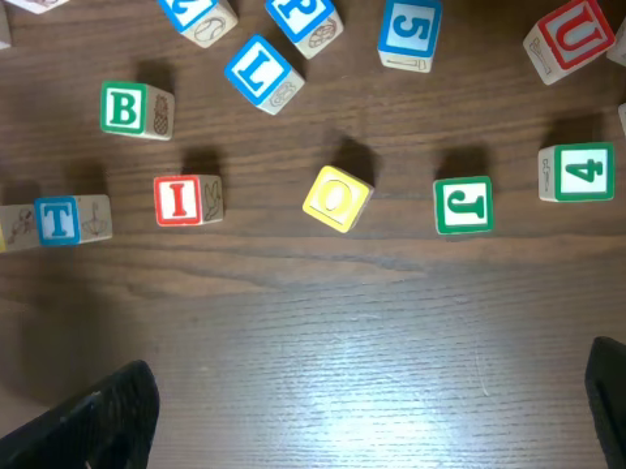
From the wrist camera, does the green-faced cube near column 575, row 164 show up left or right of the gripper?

For alignment with the green-faced cube near column 575, row 164, the direction of travel is right.

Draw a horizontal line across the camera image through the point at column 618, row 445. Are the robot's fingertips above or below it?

The robot's fingertips appear above the point at column 618, row 445 in the camera image.

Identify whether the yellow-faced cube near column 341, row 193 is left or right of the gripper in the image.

Measured against the claw, the yellow-faced cube near column 341, row 193 lies left.

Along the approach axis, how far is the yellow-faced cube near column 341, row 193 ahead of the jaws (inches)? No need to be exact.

Along where the gripper points, the separation between its tips and the yellow-faced cube near column 341, row 193 is 6 in.

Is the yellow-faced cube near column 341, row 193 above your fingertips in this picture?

Yes.

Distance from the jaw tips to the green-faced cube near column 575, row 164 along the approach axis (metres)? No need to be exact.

Along the tool axis, the green-faced cube near column 575, row 164 sits beyond the tool tip by 0.15 m.

